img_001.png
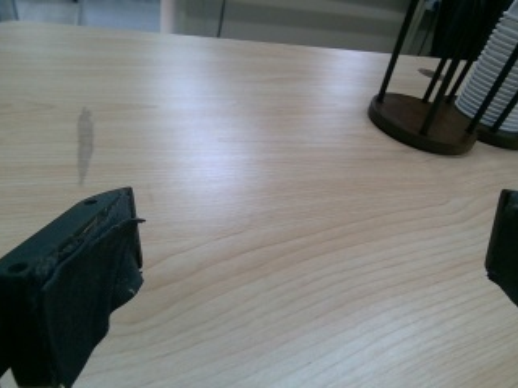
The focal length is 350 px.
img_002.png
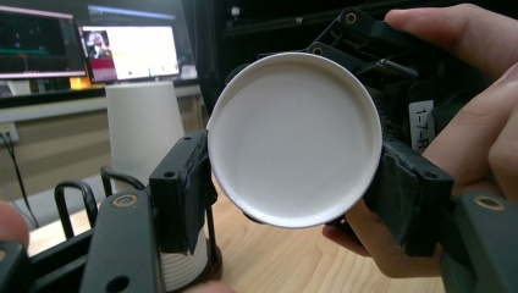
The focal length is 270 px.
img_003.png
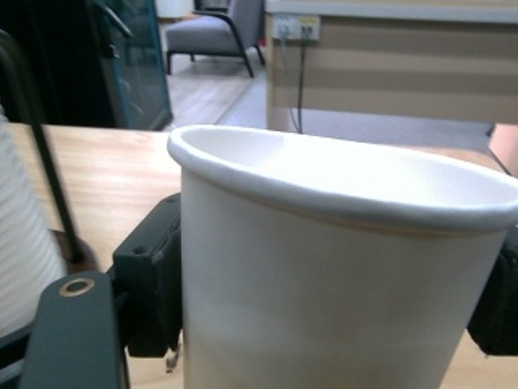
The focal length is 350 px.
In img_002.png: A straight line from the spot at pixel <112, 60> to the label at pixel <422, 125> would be 2009 mm long.
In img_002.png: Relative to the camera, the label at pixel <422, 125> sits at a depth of 128 mm.
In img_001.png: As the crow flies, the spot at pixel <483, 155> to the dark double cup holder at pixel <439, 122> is 52 mm.
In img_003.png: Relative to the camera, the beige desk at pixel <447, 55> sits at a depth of 1201 mm.
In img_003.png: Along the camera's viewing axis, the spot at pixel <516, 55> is 1155 mm out.
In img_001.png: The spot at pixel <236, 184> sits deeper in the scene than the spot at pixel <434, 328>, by 61 mm.
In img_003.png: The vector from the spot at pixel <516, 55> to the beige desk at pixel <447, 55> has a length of 234 mm.
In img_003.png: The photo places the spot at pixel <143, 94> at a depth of 1744 mm.
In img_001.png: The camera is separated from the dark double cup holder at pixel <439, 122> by 338 mm.
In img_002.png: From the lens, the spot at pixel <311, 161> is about 90 mm away.
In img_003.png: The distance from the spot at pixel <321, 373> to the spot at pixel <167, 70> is 3463 mm.
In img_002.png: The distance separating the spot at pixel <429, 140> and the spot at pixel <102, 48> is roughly 2007 mm.
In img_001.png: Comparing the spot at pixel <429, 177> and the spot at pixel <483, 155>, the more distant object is the spot at pixel <483, 155>.
